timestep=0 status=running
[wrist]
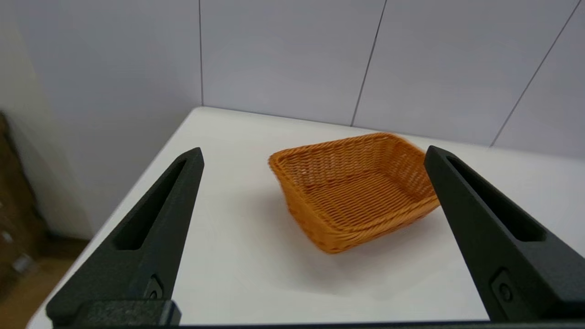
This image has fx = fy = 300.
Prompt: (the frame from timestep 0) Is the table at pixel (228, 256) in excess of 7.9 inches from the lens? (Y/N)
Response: Y

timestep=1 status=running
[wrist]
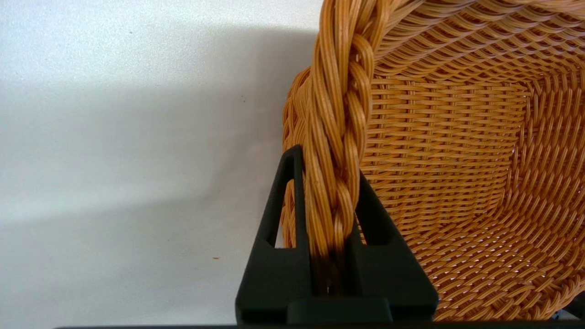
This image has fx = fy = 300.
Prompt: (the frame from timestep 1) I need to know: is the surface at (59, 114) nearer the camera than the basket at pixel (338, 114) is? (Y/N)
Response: N

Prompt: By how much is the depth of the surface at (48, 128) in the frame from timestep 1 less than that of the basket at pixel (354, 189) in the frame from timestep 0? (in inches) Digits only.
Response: 16.9

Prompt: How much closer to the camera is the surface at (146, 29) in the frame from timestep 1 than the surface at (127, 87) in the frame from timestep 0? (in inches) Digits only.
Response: 23.4

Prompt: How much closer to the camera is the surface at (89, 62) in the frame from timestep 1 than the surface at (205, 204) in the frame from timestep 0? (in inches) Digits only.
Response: 13.4

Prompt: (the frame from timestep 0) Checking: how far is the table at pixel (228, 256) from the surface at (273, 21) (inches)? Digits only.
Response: 18.9

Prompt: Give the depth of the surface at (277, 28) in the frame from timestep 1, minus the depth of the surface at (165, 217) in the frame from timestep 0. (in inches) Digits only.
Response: 2.6

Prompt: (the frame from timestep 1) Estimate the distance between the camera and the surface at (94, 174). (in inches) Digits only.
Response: 4.9

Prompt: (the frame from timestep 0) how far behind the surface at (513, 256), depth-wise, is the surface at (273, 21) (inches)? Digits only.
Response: 21.2

